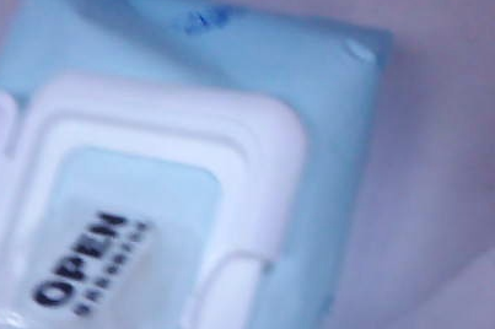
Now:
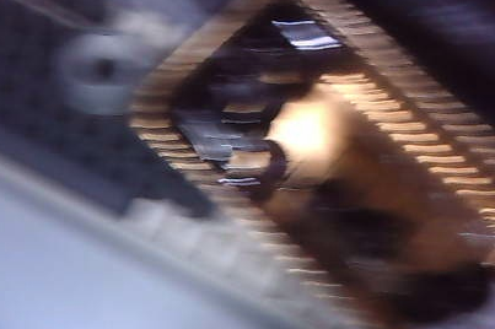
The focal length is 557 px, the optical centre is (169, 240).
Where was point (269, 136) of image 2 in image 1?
out of view
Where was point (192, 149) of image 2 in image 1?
out of view
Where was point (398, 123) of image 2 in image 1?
out of view
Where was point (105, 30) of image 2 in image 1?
out of view
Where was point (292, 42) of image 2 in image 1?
out of view
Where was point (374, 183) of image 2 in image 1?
out of view
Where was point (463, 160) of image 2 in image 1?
out of view
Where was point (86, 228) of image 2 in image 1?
out of view
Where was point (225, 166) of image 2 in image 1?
out of view
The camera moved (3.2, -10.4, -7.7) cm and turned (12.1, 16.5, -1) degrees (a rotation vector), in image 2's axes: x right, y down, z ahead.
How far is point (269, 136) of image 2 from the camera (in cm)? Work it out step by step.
Match in image 1: out of view, so can't triangulate
Estimated depth ≈ 30.5 cm
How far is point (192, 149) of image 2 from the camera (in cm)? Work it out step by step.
Match in image 1: out of view, so can't triangulate
Estimated depth ≈ 30.9 cm
